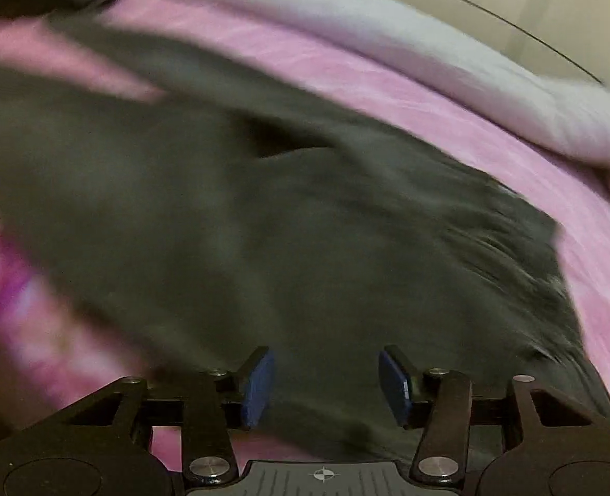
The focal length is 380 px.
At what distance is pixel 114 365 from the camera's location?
192mm

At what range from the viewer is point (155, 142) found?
33.9 centimetres

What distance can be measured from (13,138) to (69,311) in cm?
23.7

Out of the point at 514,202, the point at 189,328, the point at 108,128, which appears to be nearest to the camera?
the point at 189,328

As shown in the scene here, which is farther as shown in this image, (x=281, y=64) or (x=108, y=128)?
(x=281, y=64)

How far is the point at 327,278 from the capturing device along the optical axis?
0.26 metres

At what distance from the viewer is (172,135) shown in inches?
13.74

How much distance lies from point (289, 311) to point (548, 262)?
310 millimetres

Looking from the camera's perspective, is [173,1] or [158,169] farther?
[173,1]

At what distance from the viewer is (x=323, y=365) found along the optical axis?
0.714 feet

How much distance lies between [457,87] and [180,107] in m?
0.60

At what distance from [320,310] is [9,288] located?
210 millimetres

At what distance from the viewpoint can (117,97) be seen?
1.288 ft

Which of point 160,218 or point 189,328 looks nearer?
point 189,328

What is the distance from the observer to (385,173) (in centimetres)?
38.3

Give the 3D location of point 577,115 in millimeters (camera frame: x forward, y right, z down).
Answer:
(667, 592, -300)

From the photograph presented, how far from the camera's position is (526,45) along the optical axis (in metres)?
1.54

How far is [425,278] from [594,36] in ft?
6.58

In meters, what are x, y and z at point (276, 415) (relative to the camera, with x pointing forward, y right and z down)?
(0.193, -0.016, 0.089)

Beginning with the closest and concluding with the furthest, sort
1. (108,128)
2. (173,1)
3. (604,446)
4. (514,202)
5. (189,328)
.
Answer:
(604,446)
(189,328)
(108,128)
(514,202)
(173,1)

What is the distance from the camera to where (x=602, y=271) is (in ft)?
1.44

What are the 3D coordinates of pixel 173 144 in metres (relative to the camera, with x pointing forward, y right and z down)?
(0.338, -0.122, -0.096)

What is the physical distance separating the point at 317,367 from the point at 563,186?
65.8cm
